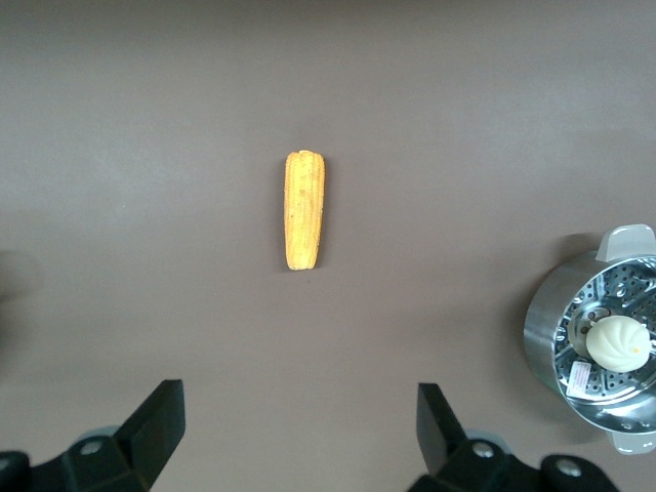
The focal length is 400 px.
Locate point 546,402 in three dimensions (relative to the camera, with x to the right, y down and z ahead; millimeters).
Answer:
(329, 235, 598)

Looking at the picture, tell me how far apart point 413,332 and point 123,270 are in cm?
42.5

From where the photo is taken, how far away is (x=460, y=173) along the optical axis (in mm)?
554

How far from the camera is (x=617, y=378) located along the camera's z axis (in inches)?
23.07

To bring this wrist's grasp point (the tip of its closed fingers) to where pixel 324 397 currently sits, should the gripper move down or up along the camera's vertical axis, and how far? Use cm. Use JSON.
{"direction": "down", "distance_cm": 16.3}

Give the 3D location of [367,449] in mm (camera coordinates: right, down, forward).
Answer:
(56, 307, 600)

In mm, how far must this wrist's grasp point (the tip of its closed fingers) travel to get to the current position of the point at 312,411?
466

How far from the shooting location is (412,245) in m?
0.564

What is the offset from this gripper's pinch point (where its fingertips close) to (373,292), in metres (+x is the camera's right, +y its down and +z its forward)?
(0.073, 0.005, 0.407)

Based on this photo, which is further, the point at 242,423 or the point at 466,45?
the point at 242,423

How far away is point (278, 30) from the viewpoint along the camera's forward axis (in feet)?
1.726

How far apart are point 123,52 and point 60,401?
50.6 centimetres

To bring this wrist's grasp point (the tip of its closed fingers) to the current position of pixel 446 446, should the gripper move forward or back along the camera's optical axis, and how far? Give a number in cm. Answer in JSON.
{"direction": "back", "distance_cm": 5.1}

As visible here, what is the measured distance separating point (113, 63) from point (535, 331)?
26.79 inches

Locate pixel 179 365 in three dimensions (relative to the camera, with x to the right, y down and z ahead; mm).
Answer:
(-221, 172, 578)

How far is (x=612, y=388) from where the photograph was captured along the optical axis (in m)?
0.589

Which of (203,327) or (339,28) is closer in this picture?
(339,28)

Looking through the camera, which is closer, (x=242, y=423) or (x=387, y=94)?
(x=387, y=94)

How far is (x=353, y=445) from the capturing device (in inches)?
23.56

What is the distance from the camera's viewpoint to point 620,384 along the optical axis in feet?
1.927

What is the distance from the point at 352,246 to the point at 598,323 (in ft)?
1.217

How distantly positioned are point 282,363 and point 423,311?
0.722ft

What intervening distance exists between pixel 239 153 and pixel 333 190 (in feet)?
0.455

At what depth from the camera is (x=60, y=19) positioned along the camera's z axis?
518 millimetres

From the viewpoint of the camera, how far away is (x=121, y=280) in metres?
0.561
